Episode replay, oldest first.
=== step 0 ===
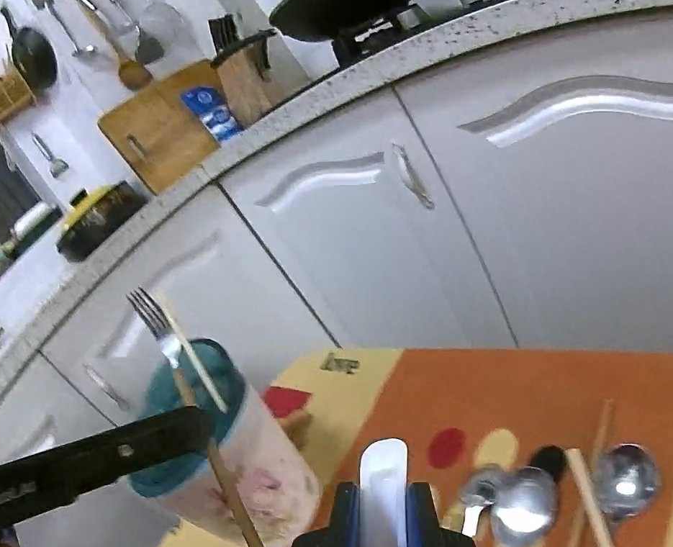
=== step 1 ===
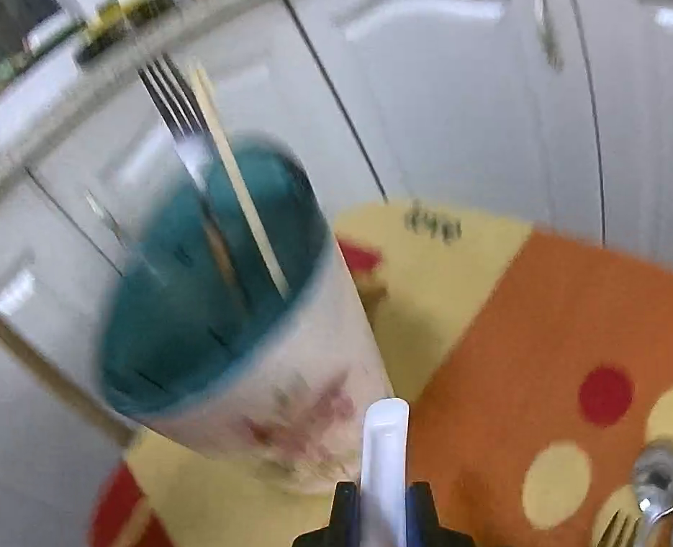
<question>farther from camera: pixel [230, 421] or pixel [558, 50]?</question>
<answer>pixel [558, 50]</answer>
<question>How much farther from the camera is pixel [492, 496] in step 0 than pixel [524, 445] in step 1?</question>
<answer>57 millimeters</answer>
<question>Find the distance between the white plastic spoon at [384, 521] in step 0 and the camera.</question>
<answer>around 105 millimeters</answer>
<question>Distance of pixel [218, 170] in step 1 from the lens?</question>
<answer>around 205 millimeters</answer>
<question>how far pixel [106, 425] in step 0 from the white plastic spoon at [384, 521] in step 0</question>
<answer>around 718 millimeters</answer>
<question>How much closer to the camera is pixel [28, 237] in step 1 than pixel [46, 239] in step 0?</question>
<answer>599 millimeters</answer>
